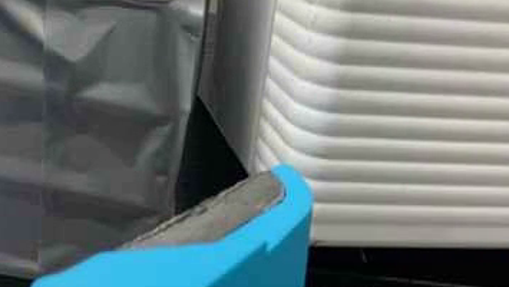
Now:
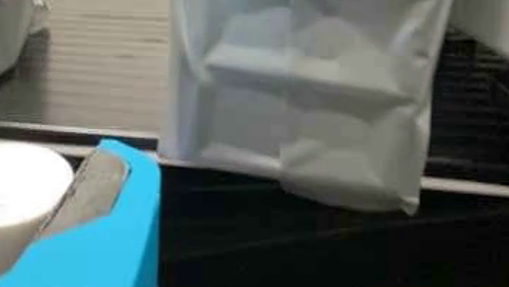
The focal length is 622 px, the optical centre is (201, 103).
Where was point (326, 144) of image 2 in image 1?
[81, 248]
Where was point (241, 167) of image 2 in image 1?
[1, 269]
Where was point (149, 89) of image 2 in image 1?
out of view
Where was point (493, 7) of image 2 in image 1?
[240, 123]
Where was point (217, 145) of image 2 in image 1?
out of view
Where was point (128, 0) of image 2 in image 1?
out of view
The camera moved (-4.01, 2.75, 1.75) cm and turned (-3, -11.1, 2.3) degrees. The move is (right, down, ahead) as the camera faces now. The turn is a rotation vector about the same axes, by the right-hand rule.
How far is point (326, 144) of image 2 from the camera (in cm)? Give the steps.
In image 1: (81, 248)
Lens distortion: small
Corrected for the turn = (81, 248) rotated by (3, 11.1, -2.3) degrees = (209, 214)
Shift in x = 209 - 326 = -117 px
Pixels from centre = 209 - 201 = 8 px
Depth = (focal length * move right - pixels from centre * move ahead) / shift = (622 * (-4.01) - 8 * 1.75) / (-117) = (-2494.22 - 14) / (-117) = -2508.22 / (-117) = 21.4 cm
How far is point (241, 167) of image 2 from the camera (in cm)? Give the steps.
In image 1: (1, 269)
Lens distortion: small
Corrected for the turn = (1, 269) rotated by (3, 11.1, -2.3) degrees = (135, 234)
Shift in x = 135 - 241 = -106 px
Pixels from centre = 135 - 201 = -66 px
Depth = (focal length * move right - pixels from centre * move ahead) / shift = (622 * (-4.01) - (-66) * 1.75) / (-106) = (-2494.22 - (-115.5)) / (-106) = -2378.72 / (-106) = 22.4 cm
